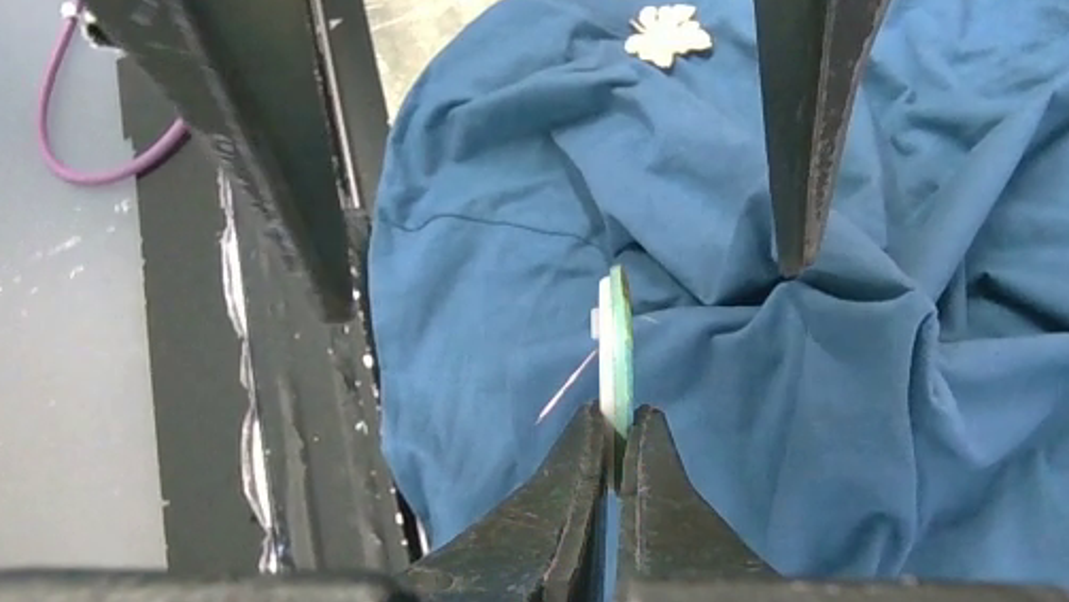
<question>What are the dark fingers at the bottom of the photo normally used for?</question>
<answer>They are normally used to grip and hold objects so they can be picked up and moved.</answer>
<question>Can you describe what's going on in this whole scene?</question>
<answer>A gripper's dark fingers pinch a thin, pale green and white object, seen edge-on, above a rumpled blue cloth. A small cream-coloured, petal-edged piece lies on the cloth near the top. On the left there is a dark, worn edge beside a grey surface, with a purple loop of cord or cable in the upper corner.</answer>
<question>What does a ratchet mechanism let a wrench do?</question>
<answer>Turn a fastener one way without repositioning</answer>
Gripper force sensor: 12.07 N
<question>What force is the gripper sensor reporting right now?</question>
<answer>The gripper force sensor reports 12.07 N.</answer>
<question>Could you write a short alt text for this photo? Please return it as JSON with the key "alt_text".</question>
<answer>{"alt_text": "Dark gripper fingers hold a thin, pale green and white object on edge above crumpled blue fabric."}</answer>
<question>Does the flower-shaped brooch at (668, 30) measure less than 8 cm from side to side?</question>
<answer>yep</answer>
